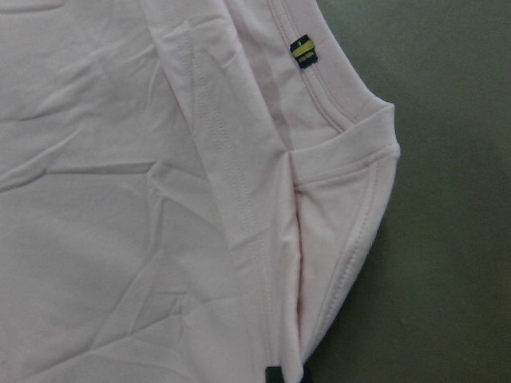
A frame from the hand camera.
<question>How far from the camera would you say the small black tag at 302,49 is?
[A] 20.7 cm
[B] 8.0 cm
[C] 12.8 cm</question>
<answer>A</answer>
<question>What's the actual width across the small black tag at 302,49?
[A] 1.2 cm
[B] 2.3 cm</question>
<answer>A</answer>
